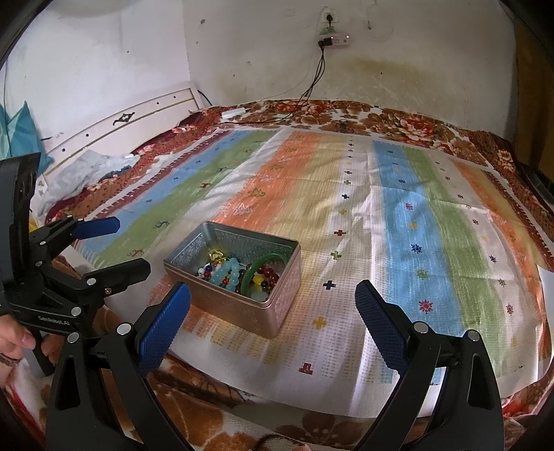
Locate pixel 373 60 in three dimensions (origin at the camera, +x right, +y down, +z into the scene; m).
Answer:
(0.492, -0.839, 0.744)

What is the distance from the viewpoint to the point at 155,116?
96.0 cm

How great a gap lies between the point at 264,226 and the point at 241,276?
0.405 feet

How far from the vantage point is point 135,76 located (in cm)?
76.4

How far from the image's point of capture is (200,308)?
24.2 cm

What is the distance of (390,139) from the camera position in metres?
0.724

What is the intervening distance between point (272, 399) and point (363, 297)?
14.5cm

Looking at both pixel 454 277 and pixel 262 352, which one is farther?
pixel 454 277

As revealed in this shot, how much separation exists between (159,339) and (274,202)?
1.209 ft

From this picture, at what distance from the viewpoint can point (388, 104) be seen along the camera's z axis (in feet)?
2.841

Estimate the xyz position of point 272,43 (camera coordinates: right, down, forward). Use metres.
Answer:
(-0.020, -1.023, 0.859)

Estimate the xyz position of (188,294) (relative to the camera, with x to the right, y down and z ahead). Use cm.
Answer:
(-4.7, 3.6, 10.5)

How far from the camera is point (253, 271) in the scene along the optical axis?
0.882 feet

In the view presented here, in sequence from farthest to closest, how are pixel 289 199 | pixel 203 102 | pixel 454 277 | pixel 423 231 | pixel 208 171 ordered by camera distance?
pixel 203 102
pixel 208 171
pixel 289 199
pixel 423 231
pixel 454 277

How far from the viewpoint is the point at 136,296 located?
9.94 inches

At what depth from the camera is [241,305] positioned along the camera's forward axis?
18.3 centimetres

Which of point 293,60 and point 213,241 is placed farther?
point 293,60

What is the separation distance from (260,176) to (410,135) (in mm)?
731

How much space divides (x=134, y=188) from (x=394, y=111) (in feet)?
3.806

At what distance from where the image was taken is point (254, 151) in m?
0.658

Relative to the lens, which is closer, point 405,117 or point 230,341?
point 230,341

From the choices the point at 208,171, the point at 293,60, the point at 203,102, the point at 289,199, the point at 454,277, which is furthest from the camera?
the point at 203,102

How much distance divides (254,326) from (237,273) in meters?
0.080
